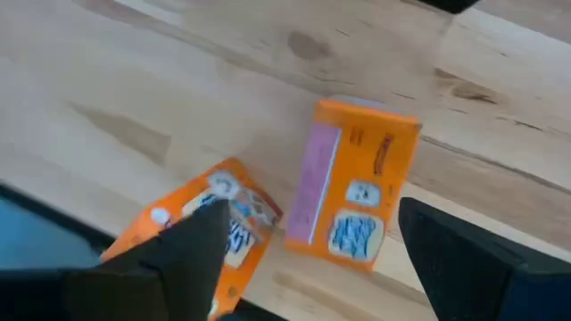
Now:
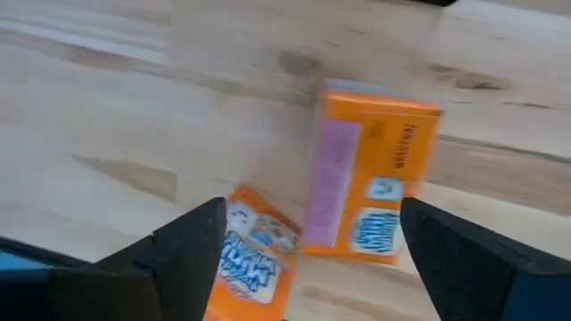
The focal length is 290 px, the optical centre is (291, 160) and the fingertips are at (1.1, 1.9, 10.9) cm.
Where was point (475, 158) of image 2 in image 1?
[463, 168]
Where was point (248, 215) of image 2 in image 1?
[232, 185]
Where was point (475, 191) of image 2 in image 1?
[458, 201]
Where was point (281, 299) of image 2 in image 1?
[248, 270]
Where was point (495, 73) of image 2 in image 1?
[494, 87]
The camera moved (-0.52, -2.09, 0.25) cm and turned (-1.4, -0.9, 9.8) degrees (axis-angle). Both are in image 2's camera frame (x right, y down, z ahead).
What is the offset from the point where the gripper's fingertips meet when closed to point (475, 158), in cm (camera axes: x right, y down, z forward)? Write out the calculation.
Match in image 1: (463, 168)
Lens distortion: small
With the camera's turn undone = (463, 168) rotated by (1.4, 0.9, -9.8) degrees = (468, 131)
Disparity in y = 131 - 158 = -27 px
Pixels from centre = 131 - 160 = -29 px
Depth = (focal length * move down - pixels from centre * move ahead) / disparity = (290 * (-2.09) - (-29) * 0.25) / (-27) = (-606.1 - (-7.25)) / (-27) = -598.85 / (-27) = 22.2 cm
Right of the camera = (x - centre x) * depth / focal length = (475 - 291) * 22.2 / 290 = 14.1 cm
Down from the camera = (y - centre y) * depth / focal length = (158 - 160) * 22.2 / 290 = -0.2 cm
Offset = (right, down, depth) - fingertips = (14.1, -0.2, 22.2) - (1.1, 1.9, 10.9) = (13.0, -2.1, 11.3) cm
Between the fingers? no
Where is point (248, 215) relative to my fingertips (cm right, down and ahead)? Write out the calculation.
Match in image 1: (232, 185)
Lens distortion: small
With the camera's turn undone = (232, 185) rotated by (1.4, 0.9, -9.8) degrees = (241, 187)
Disparity in y = 187 - 215 = -28 px
Pixels from centre = 187 - 160 = 27 px
Depth = (focal length * move down - pixels from centre * move ahead) / disparity = (290 * (-2.09) - 27 * 0.25) / (-28) = (-606.1 - 6.75) / (-28) = -612.85 / (-28) = 21.9 cm
Right of the camera = (x - centre x) * depth / focal length = (248 - 291) * 21.9 / 290 = -3.2 cm
Down from the camera = (y - centre y) * depth / focal length = (215 - 160) * 21.9 / 290 = 4.2 cm
Offset = (right, down, depth) - fingertips = (-3.2, 4.2, 21.9) - (1.1, 1.9, 10.9) = (-4.3, 2.3, 11.0) cm
Between the fingers? no
